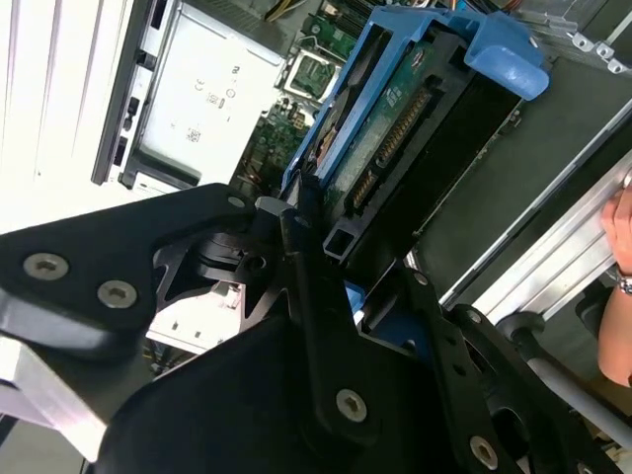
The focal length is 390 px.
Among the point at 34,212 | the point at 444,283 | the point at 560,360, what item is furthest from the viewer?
the point at 560,360

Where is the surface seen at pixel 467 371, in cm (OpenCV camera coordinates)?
(3.4, 3.1, 8.7)

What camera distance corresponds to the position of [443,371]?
8.4 centimetres

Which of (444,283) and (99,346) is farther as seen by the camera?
(444,283)

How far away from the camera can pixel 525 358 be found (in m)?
0.599

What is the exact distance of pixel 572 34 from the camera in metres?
0.270

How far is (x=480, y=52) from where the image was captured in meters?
0.093

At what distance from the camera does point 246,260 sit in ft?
0.360

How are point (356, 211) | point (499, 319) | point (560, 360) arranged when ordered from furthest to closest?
point (560, 360), point (499, 319), point (356, 211)

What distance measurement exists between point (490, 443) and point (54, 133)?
1.827 ft

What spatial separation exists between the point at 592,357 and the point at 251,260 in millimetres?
2350

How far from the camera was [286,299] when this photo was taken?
3.58 inches

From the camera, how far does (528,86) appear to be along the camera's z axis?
3.81 inches

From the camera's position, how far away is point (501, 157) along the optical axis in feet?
1.385

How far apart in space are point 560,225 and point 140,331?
0.600m

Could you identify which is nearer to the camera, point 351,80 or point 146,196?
point 351,80

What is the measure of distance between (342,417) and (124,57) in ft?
0.935

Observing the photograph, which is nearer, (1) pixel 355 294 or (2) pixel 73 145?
(1) pixel 355 294

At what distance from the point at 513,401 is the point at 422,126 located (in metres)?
0.075

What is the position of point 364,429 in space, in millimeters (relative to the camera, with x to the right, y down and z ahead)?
(8, 31, 62)

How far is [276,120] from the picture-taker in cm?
44.1

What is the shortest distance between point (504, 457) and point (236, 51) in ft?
0.914

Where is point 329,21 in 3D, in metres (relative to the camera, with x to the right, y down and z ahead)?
(0.015, -0.210, 0.381)
